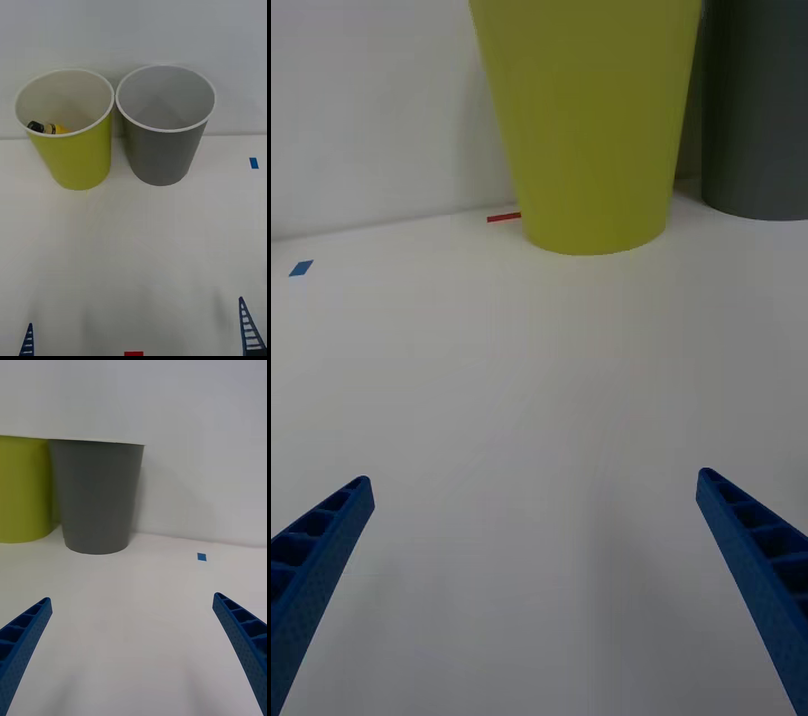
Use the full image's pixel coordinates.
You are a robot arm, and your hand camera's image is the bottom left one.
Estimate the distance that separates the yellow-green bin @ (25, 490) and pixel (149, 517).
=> 312 mm
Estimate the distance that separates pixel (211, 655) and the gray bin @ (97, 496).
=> 313 mm
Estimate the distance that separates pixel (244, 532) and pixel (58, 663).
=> 532 mm
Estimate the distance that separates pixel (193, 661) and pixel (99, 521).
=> 294 mm
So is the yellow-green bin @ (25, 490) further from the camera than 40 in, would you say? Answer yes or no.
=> no
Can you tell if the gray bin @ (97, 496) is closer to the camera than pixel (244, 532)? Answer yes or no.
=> yes
